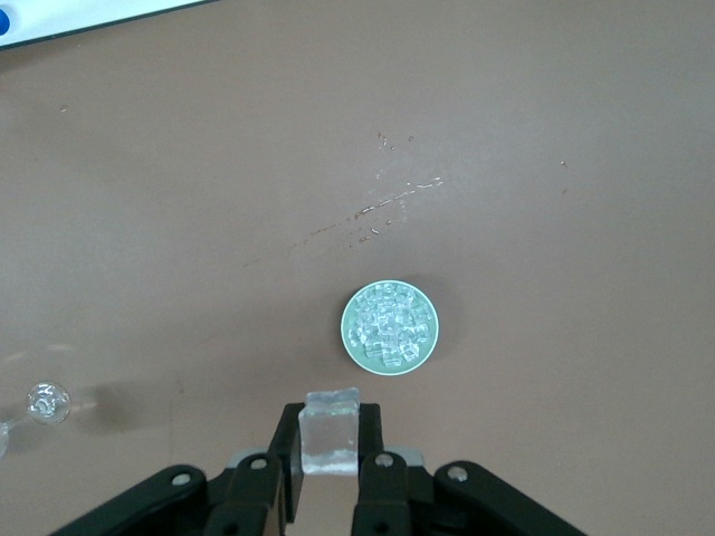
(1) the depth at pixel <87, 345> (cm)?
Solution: Looks like 67 centimeters.
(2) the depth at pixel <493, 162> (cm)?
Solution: Looks like 62 centimeters.
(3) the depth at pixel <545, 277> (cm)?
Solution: Looks like 63 centimeters.
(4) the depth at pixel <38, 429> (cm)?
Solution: Looks like 69 centimeters.
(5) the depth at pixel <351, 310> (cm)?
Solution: Looks like 61 centimeters.
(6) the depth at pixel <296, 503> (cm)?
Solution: Looks like 14 centimeters.
